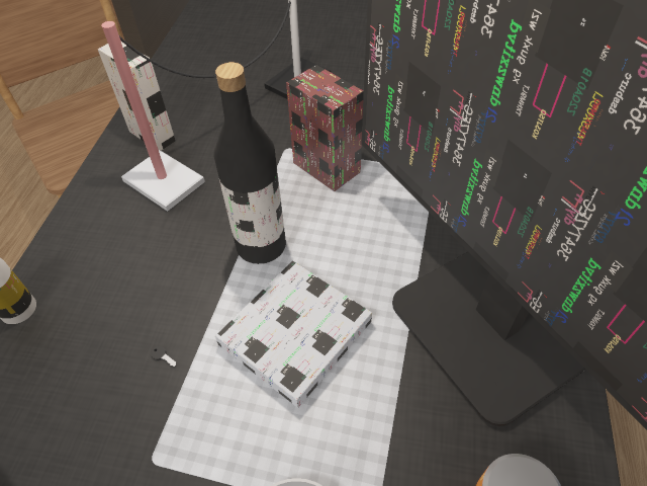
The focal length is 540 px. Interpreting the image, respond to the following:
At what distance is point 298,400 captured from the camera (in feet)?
2.099

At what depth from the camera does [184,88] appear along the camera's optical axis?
1.067 metres

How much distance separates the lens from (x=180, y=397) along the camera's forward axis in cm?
66.6

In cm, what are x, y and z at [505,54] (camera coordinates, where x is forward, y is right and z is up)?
(47.1, 16.0, 16.5)

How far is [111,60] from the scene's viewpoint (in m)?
0.846

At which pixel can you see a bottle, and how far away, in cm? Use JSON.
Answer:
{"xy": [248, 173], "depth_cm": 64.9}

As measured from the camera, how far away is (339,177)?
2.836ft

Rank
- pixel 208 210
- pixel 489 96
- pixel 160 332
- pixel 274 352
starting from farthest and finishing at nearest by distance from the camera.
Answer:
pixel 208 210 > pixel 160 332 > pixel 274 352 > pixel 489 96

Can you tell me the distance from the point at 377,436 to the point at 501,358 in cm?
18.7

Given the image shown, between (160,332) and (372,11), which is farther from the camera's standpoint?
(160,332)

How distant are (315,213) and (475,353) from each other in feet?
1.069

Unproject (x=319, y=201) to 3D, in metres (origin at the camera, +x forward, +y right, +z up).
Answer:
(0.867, -0.006, 0.066)

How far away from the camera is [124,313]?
29.33 inches

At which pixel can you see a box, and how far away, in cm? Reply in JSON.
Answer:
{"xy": [294, 332], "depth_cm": 69.0}

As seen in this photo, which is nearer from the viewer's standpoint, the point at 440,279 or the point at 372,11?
the point at 372,11

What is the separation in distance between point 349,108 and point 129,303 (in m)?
0.417

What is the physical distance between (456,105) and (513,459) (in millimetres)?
353

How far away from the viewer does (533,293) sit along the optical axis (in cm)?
58.2

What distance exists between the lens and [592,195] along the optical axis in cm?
45.4
